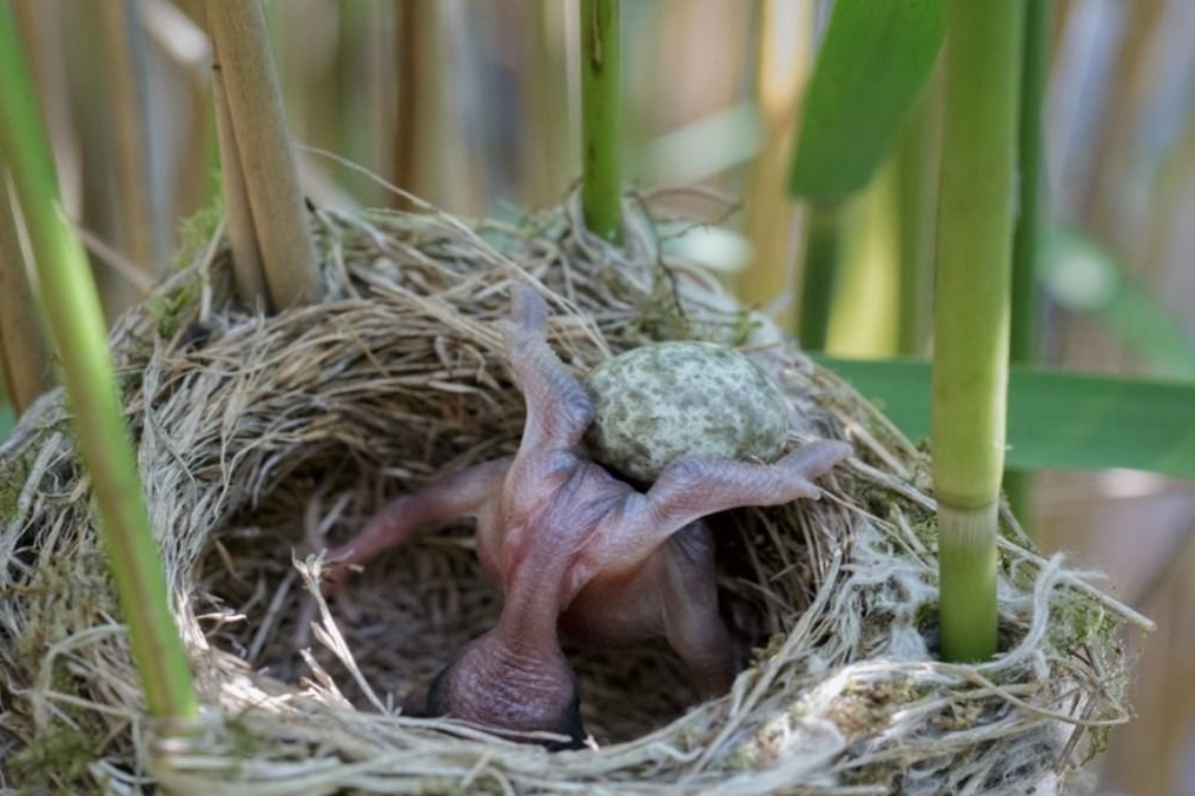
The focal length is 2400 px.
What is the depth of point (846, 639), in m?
0.200
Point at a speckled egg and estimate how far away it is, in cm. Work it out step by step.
Pixel: (682, 408)
Edges: (598, 411), (787, 405)
Apparent size = sqrt((787 - 598)^2 + (411 - 405)^2) = 189 px
Real size ≈ 1.8 cm
Distance = focal length * real size / apparent size = 2400 * 1.8 / 189 = 22.9 cm
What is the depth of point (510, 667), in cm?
22.3
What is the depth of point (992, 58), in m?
0.159
